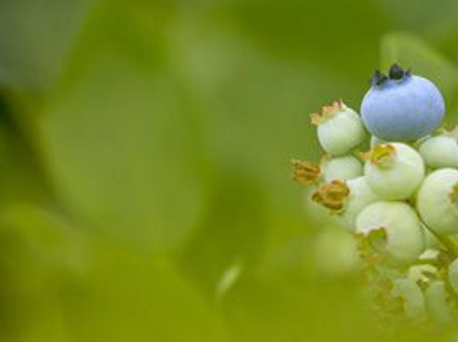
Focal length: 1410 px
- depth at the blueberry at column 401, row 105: 22.4 cm
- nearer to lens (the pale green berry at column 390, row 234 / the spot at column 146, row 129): the pale green berry at column 390, row 234
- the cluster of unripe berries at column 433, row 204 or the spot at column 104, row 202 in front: the cluster of unripe berries at column 433, row 204
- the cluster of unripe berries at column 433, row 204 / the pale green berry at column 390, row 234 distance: 0.8 cm
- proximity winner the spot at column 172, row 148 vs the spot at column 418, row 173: the spot at column 418, row 173
